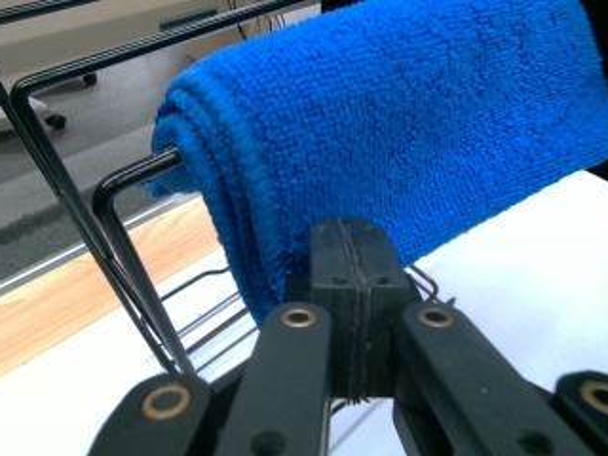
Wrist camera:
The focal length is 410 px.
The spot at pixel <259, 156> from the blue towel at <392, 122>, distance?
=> 4 centimeters
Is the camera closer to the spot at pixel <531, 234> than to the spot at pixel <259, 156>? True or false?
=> false
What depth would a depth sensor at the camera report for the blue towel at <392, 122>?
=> 12 centimeters
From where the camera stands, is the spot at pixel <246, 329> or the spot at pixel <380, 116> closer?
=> the spot at pixel <380, 116>
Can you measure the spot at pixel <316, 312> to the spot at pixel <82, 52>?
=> 140 centimeters
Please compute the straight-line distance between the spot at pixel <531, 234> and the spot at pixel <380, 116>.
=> 39 centimeters
